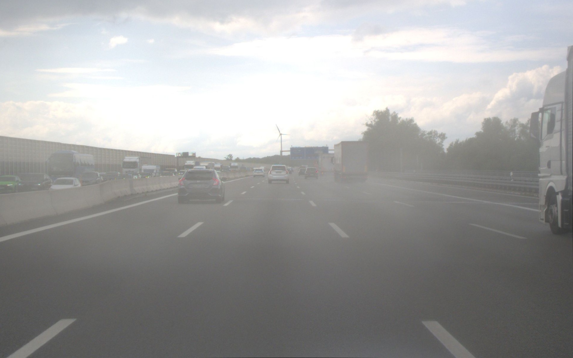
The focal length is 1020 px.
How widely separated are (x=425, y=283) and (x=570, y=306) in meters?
2.52

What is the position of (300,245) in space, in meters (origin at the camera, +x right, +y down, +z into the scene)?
(0.31, 1.37, 20.15)

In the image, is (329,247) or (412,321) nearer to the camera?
(412,321)

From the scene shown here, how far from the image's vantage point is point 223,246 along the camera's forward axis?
19.7 metres

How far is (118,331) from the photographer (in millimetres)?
9646

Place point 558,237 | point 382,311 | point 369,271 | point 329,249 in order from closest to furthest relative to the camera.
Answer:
point 382,311 → point 369,271 → point 329,249 → point 558,237

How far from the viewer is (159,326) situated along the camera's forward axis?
9.99 m

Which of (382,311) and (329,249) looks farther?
(329,249)

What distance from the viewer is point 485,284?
533 inches

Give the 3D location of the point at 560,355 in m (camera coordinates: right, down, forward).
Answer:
(2.31, 1.49, 8.55)

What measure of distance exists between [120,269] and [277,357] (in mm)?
7503

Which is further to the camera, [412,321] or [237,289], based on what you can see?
[237,289]

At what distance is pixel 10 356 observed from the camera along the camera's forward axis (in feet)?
27.4

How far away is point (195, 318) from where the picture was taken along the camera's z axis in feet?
34.4

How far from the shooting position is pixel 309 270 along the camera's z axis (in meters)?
15.5

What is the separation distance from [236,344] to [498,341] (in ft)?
7.78

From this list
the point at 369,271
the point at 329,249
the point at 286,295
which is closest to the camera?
the point at 286,295

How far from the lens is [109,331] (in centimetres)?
960

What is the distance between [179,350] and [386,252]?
10.1 metres

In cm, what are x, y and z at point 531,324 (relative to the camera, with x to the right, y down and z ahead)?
(245, 147, 1013)

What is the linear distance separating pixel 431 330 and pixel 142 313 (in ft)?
10.1

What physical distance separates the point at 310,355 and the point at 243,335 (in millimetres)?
1075

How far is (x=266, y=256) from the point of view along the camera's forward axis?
17.7 m
